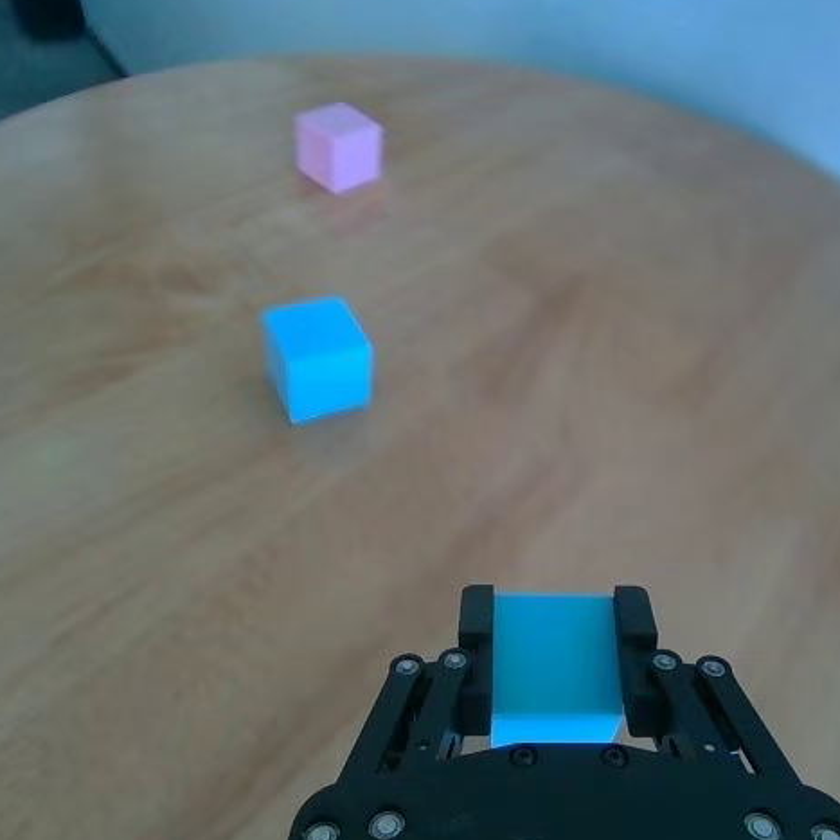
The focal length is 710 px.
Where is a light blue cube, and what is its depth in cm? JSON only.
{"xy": [317, 346], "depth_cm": 24.6}
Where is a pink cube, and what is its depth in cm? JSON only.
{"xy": [337, 139], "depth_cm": 34.4}
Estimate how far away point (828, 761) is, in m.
0.208
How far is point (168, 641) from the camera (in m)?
0.199
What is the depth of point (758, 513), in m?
0.269
